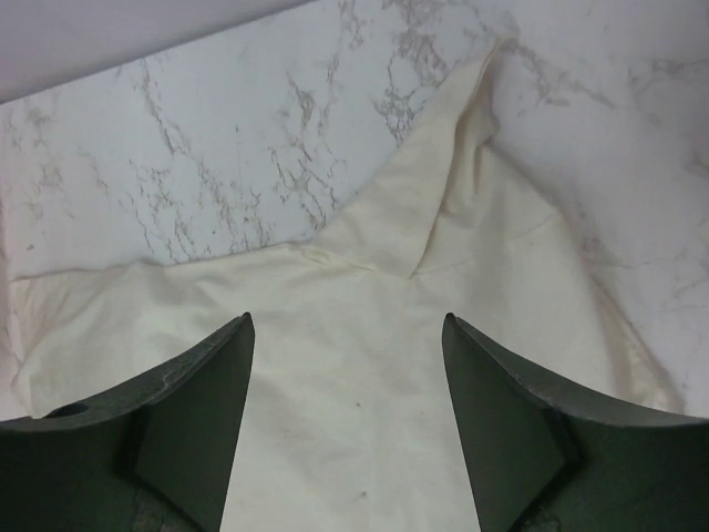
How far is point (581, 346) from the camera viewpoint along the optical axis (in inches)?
11.61

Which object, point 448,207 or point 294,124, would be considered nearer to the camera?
point 448,207

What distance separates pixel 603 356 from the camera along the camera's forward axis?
0.290 m

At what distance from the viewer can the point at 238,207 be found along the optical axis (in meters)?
0.391

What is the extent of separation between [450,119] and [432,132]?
0.016m

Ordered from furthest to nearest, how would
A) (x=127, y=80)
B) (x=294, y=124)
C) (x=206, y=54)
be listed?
(x=127, y=80) → (x=206, y=54) → (x=294, y=124)

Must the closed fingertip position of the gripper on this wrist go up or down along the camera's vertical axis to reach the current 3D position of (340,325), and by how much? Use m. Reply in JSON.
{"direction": "down", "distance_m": 0.027}

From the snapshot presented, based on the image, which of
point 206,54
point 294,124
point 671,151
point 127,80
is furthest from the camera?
point 127,80

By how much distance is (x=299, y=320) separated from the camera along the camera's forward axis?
14.55 inches

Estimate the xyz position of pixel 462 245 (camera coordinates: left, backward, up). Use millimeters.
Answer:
(-82, -322, 16)

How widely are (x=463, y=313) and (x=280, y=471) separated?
0.217 metres

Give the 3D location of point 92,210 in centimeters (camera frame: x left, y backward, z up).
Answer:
(27.6, -45.6, 6.1)

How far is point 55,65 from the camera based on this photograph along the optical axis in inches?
17.26

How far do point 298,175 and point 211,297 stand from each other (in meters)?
0.141

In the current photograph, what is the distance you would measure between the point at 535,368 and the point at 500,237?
9.00 inches

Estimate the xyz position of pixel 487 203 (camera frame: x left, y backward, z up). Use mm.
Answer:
(-98, -314, 46)

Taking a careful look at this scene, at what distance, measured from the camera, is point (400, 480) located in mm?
344

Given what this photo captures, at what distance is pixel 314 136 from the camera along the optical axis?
36.2 cm

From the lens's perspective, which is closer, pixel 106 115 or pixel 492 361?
pixel 492 361

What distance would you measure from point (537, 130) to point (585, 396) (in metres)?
0.265

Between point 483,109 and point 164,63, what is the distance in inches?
12.08

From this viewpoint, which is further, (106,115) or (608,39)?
(106,115)

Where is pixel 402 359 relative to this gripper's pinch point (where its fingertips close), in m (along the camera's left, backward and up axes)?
(-0.041, -0.189, -0.051)

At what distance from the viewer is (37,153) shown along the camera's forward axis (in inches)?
19.09

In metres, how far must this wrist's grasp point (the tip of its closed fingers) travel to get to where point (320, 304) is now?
0.214

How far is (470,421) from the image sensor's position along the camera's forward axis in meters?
0.115

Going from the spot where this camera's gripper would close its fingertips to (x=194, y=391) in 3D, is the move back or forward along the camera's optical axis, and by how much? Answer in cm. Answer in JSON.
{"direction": "back", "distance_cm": 5.6}
